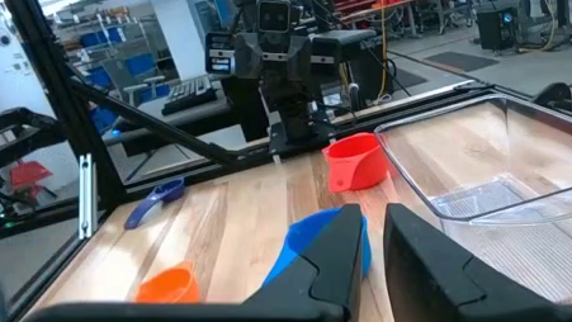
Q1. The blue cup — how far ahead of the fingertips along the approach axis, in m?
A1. 0.263 m

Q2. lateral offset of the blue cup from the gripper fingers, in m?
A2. 0.045 m to the left

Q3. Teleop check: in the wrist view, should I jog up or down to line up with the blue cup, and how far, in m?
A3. 0.165 m down

